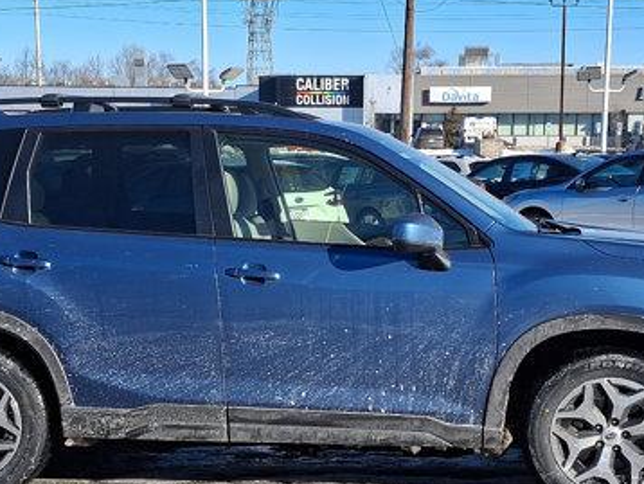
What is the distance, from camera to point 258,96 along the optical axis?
68.5m

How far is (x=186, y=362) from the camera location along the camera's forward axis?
5.11 metres

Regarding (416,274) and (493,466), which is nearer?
(416,274)

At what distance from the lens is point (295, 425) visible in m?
5.07

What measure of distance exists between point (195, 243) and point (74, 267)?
577mm

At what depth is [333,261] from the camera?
5.02 metres

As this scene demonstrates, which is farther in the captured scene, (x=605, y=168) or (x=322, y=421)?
(x=605, y=168)

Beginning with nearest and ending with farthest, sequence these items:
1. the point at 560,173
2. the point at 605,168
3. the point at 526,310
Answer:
the point at 526,310 < the point at 605,168 < the point at 560,173

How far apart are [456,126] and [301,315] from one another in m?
60.2

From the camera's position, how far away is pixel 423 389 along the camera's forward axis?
4976 mm

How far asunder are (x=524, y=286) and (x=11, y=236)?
7.93ft

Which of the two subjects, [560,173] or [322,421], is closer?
[322,421]

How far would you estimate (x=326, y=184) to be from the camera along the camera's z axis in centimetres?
526

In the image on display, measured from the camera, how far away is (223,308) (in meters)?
5.04

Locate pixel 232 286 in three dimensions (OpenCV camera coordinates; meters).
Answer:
(-0.41, 0.21, 5.04)

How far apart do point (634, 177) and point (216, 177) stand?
35.5 feet

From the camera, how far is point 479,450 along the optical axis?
5.02 meters

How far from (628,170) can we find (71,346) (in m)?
11.4

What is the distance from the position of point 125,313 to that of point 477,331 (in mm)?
1627

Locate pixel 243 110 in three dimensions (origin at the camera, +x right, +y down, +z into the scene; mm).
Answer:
(-392, -657, 5547)

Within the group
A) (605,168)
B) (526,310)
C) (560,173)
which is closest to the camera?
(526,310)

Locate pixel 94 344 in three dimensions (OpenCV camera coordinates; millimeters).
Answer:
(-1071, 483, 5155)

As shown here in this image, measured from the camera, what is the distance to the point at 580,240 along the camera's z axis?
5.08m
